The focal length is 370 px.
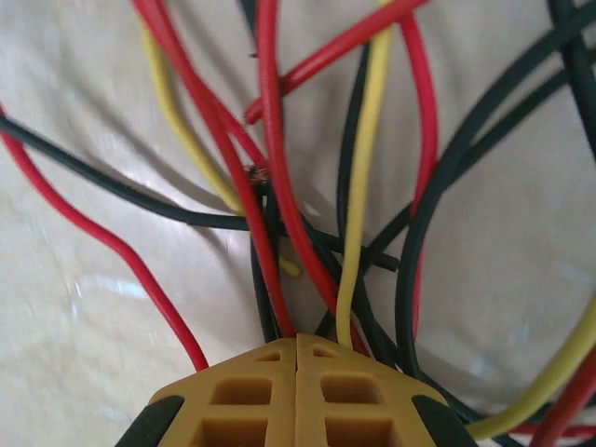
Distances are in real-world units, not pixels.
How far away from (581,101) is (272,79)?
0.200 ft

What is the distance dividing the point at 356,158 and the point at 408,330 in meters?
0.039

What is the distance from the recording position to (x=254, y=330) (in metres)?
0.100

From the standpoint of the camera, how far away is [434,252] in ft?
0.284

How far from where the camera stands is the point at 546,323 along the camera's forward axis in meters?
0.088

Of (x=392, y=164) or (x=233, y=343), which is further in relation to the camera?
(x=233, y=343)

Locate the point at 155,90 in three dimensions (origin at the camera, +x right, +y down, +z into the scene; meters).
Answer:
(-0.032, -0.030, 0.084)

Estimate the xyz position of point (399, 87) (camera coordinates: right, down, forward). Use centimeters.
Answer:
(2.2, -2.8, 7.7)

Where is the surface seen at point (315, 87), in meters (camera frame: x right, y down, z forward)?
(0.004, -0.029, 0.079)

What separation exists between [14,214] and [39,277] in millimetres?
19

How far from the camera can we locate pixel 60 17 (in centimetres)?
8.1

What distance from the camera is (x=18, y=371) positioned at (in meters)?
0.116

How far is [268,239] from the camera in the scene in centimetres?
8.3

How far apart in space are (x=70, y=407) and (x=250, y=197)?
0.099m

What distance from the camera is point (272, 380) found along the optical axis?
0.232 feet

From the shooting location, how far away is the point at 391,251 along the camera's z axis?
8.8cm

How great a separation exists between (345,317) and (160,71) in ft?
0.223

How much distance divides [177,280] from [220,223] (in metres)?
0.022

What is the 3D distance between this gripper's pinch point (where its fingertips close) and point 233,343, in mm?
20

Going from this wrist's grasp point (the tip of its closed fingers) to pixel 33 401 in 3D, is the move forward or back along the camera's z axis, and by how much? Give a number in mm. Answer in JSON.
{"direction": "forward", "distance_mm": 25}

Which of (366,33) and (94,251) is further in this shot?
(94,251)

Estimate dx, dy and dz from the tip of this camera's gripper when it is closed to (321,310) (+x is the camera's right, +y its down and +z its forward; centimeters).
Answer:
(0.6, -1.1, 0.1)

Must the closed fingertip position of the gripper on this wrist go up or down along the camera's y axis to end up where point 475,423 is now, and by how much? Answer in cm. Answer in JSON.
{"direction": "down", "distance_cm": 1.8}

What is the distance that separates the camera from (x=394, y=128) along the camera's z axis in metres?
0.079

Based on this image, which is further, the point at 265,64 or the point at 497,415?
the point at 497,415
